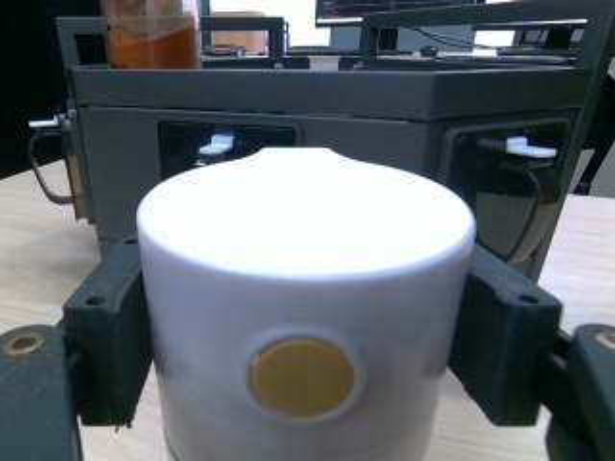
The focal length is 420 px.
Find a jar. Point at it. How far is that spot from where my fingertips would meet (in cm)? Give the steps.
Where the fingertips would meet: pixel (285, 262), depth ≈ 11.2 cm
Jar: pixel (152, 33), depth ≈ 27.1 cm
Forward = object depth - fingertip depth = 27.1 - 11.2 = 15.9 cm
Right of the fingertips ≈ -7.4 cm
Down from the fingertips ≈ -13.8 cm
Distance = √(forward² + right² + down²) = √(15.9² + (-7.4)² + (-13.8)²) = 22.3 cm
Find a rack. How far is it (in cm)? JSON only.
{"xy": [327, 106], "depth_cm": 20.6}
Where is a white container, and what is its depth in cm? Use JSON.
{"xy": [306, 317], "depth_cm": 6.0}
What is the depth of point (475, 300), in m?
0.08
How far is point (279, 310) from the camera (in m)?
0.06
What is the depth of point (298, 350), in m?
0.06
